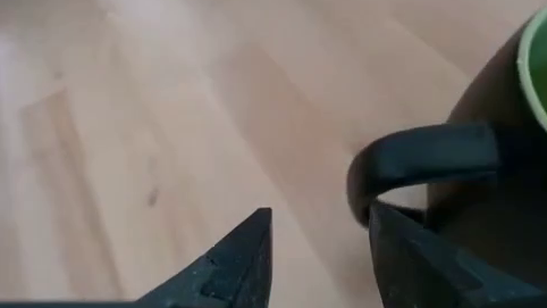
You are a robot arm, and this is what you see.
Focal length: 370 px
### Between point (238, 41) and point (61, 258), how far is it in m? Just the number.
0.182

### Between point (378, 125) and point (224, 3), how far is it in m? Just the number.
0.171

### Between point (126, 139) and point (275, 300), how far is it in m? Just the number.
0.141

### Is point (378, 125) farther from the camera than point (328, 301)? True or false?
true

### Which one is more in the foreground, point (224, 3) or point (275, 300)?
point (275, 300)

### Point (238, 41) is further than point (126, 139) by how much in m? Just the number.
0.037

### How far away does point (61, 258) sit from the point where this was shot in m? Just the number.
0.201

